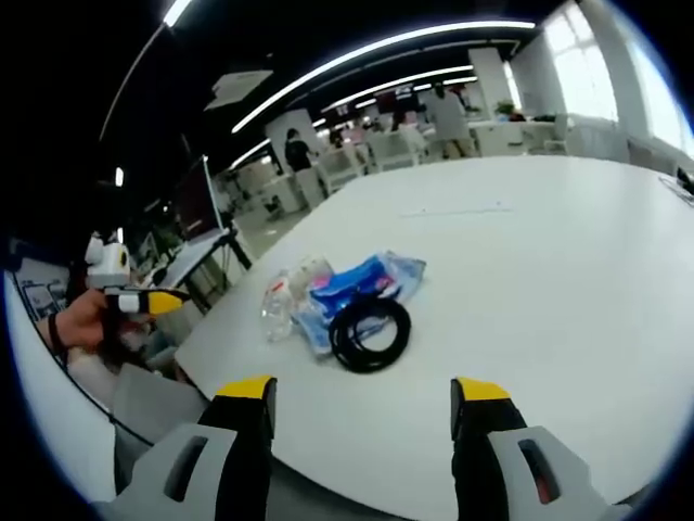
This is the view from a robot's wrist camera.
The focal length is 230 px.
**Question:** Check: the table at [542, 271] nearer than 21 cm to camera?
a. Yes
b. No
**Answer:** b

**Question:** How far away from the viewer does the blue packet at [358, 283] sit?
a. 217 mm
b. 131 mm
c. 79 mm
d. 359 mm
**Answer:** d

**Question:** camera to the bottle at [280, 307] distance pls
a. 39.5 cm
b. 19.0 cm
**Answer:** a

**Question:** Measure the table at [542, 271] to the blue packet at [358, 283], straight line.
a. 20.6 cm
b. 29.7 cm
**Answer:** b

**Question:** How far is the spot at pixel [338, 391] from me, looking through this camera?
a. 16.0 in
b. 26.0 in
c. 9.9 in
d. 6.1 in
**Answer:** c

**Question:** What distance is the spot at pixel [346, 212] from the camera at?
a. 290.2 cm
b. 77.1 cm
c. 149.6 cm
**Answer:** b

